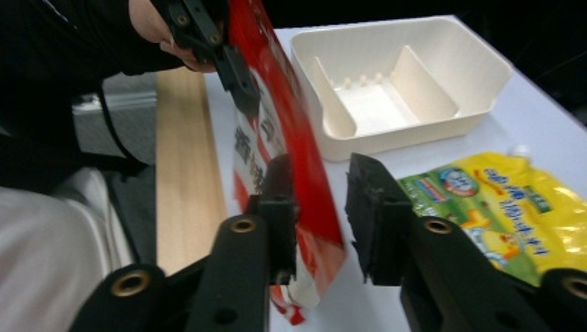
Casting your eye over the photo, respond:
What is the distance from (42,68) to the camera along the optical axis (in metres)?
0.318

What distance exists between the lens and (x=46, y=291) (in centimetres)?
23.4

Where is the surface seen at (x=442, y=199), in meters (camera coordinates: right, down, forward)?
(0.153, 0.035, 0.307)

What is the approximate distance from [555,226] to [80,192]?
21.17 inches

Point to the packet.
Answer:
(277, 125)

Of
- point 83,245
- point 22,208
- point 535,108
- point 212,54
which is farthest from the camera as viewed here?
point 535,108

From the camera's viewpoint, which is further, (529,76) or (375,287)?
(529,76)

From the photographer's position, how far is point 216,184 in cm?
35.0

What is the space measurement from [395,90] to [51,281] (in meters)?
0.445

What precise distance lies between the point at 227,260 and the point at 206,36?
0.167 metres

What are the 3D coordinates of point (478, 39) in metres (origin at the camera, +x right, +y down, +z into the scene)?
(0.230, -0.156, 0.370)

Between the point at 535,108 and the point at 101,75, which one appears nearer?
the point at 101,75

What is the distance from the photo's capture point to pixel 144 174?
1.293ft

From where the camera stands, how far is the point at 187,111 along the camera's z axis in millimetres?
421

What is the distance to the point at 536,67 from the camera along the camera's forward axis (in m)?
1.309

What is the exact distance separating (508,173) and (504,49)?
1425mm

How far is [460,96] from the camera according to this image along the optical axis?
40.6 cm

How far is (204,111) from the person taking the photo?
420mm
